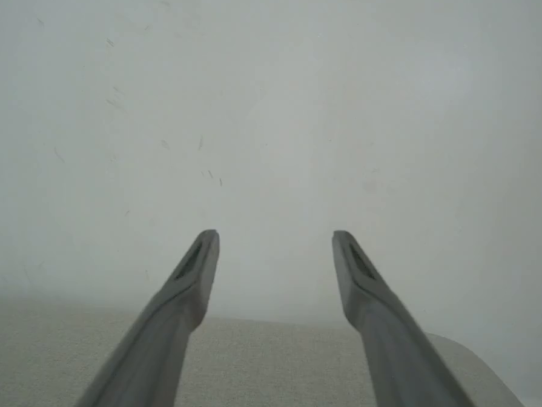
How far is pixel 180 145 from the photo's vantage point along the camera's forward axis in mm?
519

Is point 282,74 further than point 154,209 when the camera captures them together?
No

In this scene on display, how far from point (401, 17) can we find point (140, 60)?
16.32 inches

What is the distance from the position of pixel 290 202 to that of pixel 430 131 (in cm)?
26.1

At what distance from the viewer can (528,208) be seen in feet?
1.685

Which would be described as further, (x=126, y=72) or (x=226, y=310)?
(x=226, y=310)

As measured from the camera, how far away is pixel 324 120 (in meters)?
0.492

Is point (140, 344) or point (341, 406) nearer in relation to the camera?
point (140, 344)

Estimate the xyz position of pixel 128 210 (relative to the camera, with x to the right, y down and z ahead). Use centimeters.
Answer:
(-26.5, 1.4, 56.1)

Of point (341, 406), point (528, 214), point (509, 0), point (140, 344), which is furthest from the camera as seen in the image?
point (528, 214)

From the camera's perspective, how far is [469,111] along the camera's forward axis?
1.551 ft

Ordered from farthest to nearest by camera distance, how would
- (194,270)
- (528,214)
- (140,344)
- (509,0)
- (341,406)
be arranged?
(528,214) → (509,0) → (341,406) → (194,270) → (140,344)

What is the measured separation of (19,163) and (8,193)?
0.068 metres

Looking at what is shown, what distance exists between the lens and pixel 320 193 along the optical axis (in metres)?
0.528

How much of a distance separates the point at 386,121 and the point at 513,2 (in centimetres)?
25.3

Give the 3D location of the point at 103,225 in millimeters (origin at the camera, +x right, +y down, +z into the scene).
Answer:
(-318, 43, 574)

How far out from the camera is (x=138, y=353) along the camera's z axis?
0.065 meters

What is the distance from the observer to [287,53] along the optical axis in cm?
46.8

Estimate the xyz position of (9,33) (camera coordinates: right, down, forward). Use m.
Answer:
(-0.438, -0.284, 0.486)

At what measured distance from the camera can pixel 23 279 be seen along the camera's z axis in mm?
622

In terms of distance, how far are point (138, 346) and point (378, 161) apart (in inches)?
19.64

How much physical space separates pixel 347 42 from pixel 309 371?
1.537ft

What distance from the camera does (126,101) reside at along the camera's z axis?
503mm
